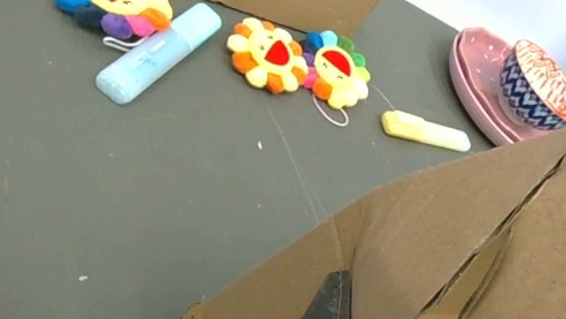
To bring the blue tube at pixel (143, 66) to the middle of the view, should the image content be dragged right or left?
Right
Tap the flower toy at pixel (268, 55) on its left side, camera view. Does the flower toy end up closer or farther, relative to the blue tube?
Farther
